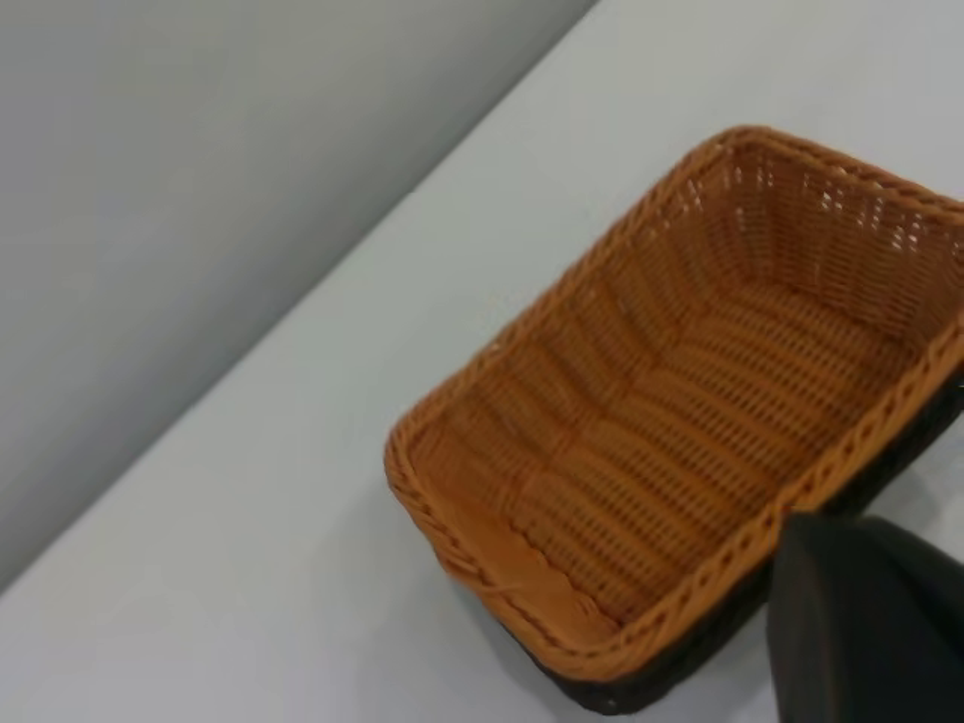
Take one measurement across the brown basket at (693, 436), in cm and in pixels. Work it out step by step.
Real size ≈ 30.6 cm
Edge pixels: (483, 603), (930, 192)
Size in the image = sqrt((930 - 483)^2 + (603 - 192)^2) = 607 px
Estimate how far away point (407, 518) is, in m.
0.637
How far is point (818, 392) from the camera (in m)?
0.525
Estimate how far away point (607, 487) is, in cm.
54.0
